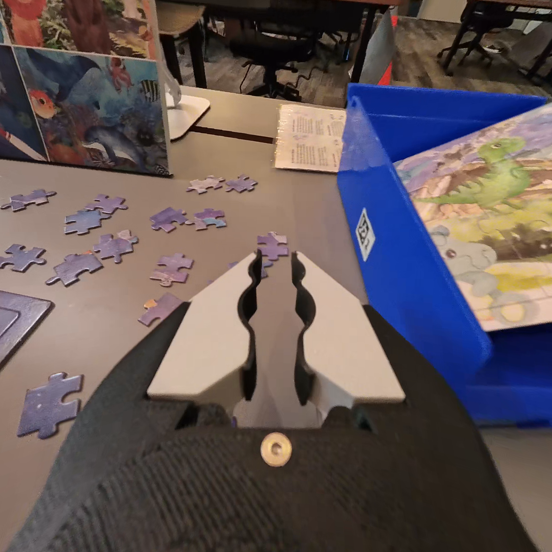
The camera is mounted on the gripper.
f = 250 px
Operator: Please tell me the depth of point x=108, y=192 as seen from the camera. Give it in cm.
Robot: Roughly 29.3 cm.
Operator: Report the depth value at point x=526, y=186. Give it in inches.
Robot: Roughly 8.2 in.
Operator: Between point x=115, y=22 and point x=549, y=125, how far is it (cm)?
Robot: Roughly 42.5 cm.
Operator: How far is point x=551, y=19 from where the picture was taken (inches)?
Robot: Roughly 102.8 in.
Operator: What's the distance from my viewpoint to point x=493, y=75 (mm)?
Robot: Roughly 3056 mm.
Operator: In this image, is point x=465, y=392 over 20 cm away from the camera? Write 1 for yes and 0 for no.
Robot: 0
